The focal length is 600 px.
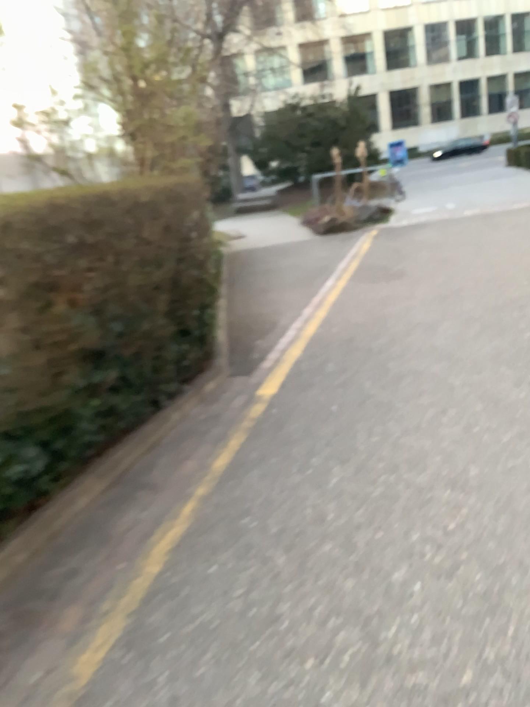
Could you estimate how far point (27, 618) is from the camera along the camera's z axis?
2.19 m

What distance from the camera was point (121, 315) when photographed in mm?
3373

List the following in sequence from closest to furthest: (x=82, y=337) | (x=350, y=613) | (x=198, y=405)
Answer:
(x=350, y=613), (x=82, y=337), (x=198, y=405)

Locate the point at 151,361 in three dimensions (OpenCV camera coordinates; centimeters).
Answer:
(-70, 10, 374)

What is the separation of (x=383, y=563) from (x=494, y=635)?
0.47 m

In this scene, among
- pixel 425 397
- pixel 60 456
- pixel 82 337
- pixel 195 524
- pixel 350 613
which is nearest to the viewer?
pixel 350 613

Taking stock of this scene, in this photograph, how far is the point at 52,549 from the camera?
2600 mm

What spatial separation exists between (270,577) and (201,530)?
1.60 ft

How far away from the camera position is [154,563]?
239 cm

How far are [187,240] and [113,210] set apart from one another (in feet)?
3.34

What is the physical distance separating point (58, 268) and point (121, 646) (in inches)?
64.2

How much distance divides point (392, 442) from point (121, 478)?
1441 millimetres

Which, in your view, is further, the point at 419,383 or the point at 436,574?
the point at 419,383

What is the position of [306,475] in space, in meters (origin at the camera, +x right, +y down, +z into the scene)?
(0.21, 0.63, 2.90)

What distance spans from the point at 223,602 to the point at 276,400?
194cm

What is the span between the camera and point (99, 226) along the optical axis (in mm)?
3041

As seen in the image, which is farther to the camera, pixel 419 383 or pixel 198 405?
pixel 198 405

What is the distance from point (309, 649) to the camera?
5.98 ft

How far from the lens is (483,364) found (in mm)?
3900

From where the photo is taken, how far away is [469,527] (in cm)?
227

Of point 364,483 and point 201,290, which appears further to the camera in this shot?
point 201,290

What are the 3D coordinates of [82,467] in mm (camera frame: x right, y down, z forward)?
(-952, 636, 3135)

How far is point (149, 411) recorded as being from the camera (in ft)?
12.4
